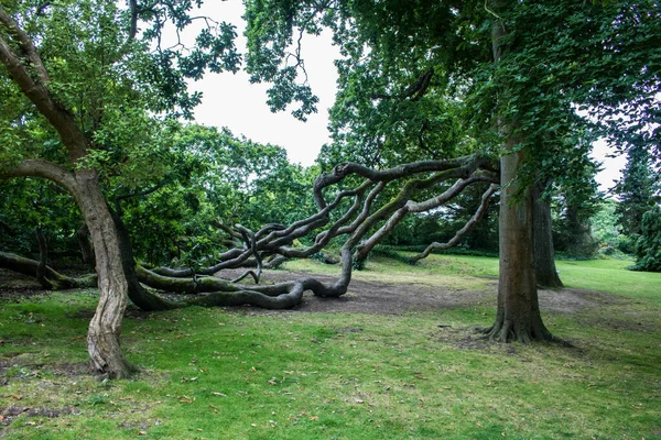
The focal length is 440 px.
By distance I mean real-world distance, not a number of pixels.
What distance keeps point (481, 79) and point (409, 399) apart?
427 centimetres

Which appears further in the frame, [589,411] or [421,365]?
[421,365]

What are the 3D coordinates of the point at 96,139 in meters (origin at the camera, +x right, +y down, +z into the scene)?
(-3.06, -1.06, 5.82)

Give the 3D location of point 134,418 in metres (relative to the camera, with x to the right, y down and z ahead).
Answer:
(-1.77, 1.80, 4.03)

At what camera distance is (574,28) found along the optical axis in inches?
195

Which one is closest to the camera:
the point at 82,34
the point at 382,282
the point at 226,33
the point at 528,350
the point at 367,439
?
the point at 367,439

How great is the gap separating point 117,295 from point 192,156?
3.45 m

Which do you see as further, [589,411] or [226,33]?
[226,33]

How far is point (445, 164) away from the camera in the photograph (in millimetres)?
10047

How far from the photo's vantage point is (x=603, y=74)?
4.45m

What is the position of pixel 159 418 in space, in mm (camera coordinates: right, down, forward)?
(-1574, 1828, 4086)

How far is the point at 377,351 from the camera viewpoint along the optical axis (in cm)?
705

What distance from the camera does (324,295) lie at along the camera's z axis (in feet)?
41.2

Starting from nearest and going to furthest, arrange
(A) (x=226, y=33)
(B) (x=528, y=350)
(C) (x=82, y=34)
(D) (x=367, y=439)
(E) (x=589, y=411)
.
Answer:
(D) (x=367, y=439), (E) (x=589, y=411), (C) (x=82, y=34), (B) (x=528, y=350), (A) (x=226, y=33)

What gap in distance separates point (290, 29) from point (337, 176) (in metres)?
4.99

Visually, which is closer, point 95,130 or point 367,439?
point 367,439

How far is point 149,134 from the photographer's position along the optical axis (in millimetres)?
6109

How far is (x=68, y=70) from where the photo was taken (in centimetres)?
579

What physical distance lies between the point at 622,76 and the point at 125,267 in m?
7.90

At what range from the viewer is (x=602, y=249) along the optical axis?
1459 inches

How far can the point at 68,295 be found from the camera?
32.2 feet

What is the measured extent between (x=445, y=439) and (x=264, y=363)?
9.21 feet

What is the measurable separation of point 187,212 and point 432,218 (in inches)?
918
